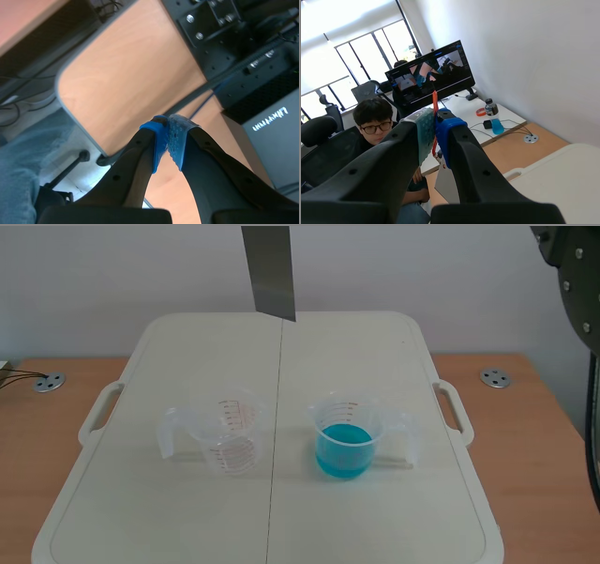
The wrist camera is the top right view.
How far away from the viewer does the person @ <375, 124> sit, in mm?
Around 951 millimetres.
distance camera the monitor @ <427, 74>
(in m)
The depth is 1.411 metres.
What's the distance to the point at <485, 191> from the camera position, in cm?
About 5.9 centimetres from the camera.
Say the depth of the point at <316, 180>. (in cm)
The camera is 121.8 centimetres from the point at <316, 180>.
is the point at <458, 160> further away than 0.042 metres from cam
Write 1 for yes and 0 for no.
1
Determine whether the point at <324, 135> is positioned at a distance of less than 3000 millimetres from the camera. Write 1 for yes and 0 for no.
1
